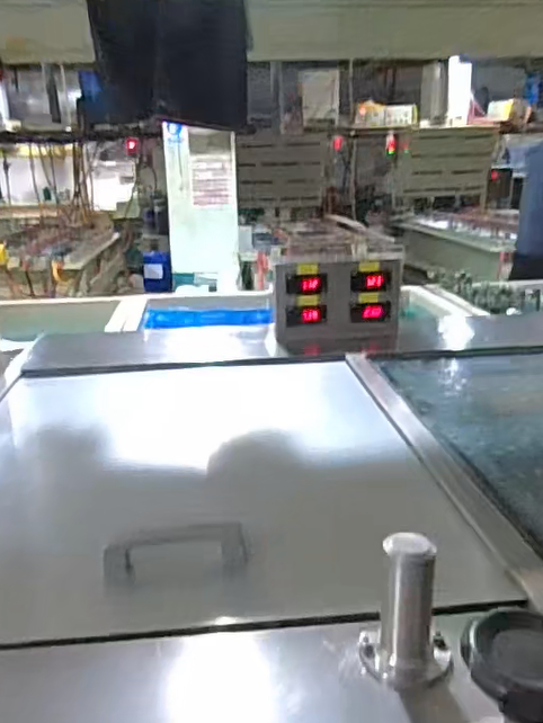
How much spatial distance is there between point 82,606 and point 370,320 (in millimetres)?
999

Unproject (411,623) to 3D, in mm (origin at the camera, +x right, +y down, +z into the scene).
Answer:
(108, 201, 480)

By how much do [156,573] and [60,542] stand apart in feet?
0.593

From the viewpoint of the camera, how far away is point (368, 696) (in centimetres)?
49.9

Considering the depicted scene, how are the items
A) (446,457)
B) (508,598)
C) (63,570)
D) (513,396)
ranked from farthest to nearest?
(513,396) → (446,457) → (63,570) → (508,598)

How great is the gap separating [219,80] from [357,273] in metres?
0.526

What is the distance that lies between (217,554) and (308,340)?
90.9cm

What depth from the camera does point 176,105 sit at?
3.980 feet

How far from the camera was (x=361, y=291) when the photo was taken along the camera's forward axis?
148.5cm

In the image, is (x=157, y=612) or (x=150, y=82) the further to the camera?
(x=150, y=82)

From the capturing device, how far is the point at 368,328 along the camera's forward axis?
4.935 ft

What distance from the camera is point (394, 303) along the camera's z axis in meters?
1.480

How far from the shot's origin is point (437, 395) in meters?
1.130

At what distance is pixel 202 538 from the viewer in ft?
2.105

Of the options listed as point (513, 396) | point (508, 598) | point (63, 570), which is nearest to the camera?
point (508, 598)

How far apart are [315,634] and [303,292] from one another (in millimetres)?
999

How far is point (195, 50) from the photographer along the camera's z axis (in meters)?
1.169

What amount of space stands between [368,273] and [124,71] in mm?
678

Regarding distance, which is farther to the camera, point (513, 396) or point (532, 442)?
point (513, 396)

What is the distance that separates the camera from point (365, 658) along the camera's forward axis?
50.3 cm

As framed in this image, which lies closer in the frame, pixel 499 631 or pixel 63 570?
pixel 499 631

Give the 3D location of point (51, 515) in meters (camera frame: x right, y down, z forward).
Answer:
(-0.283, 0.198, 0.794)

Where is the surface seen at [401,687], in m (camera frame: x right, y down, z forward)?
(0.102, 0.257, 0.491)
